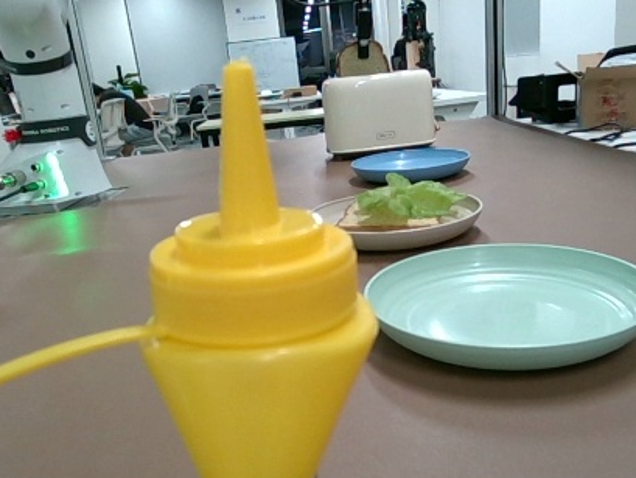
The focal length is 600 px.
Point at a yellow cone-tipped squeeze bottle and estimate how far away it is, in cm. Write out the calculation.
Location: (263, 323)
Endpoints: (159, 387), (367, 308)
Size in the image = sqrt((367 - 159)^2 + (387 - 308)^2) = 222 px
Actual size ≈ 3.8 cm
Distance from the camera = focal length * actual size / size in the image = 600 * 3.8 / 222 = 10.3 cm
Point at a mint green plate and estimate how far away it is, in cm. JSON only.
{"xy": [501, 307], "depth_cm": 43.8}
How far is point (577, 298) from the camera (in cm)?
43.6
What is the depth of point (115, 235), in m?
0.795
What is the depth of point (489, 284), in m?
0.482
